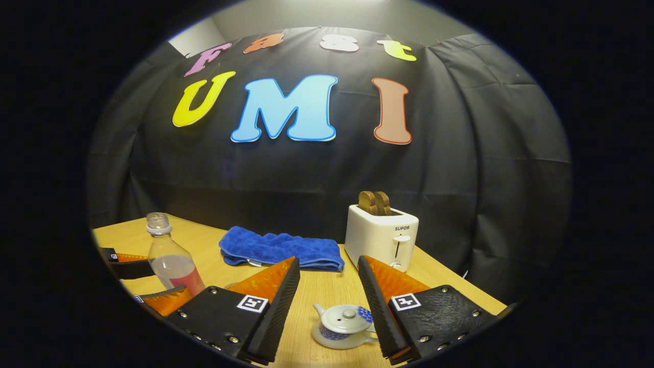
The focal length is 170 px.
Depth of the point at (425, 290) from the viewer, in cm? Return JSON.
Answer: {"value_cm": 6.7}
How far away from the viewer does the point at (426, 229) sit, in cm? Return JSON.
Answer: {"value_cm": 49.1}
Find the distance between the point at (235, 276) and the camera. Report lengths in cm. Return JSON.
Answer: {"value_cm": 25.8}
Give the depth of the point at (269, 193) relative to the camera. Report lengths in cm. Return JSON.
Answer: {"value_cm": 46.7}
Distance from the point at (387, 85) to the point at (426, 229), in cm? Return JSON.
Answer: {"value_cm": 64.4}
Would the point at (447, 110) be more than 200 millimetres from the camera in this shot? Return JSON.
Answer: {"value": true}
